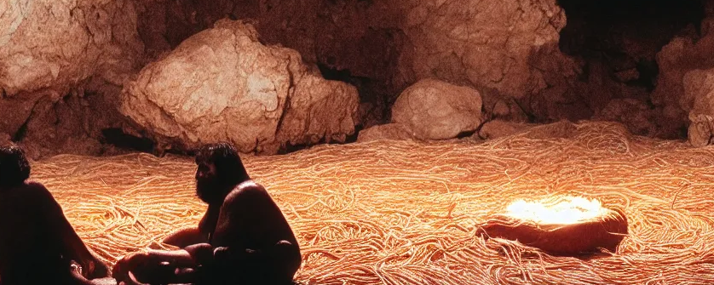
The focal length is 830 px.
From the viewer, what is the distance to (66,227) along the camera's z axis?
13.3 feet

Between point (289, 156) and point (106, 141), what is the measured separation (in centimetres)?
186

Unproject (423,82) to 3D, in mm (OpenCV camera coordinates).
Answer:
(663, -598, 8357)

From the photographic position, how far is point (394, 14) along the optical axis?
8.78m

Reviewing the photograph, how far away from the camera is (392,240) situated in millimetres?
5084

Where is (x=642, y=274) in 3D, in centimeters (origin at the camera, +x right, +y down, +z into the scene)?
(153, 71, 447)

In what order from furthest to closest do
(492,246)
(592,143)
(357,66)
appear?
(357,66) → (592,143) → (492,246)

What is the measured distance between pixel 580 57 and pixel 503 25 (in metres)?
0.95

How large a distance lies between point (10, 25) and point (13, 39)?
167 millimetres

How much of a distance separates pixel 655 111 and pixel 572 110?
794 millimetres

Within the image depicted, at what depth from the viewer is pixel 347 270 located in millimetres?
4543

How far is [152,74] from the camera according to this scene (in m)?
7.55

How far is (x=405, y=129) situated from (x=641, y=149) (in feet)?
7.21

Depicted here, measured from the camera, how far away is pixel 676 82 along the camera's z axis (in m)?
8.25

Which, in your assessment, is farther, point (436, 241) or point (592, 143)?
point (592, 143)

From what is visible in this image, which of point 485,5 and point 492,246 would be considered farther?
point 485,5

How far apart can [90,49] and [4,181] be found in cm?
398

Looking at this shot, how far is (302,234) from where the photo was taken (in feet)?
17.1

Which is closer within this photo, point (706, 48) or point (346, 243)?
point (346, 243)

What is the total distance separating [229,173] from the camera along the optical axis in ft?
13.4

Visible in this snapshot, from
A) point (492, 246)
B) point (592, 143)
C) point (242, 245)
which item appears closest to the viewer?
point (242, 245)

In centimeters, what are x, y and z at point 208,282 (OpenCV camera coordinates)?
(-70, 66, 388)

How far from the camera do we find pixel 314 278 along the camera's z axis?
14.5 ft
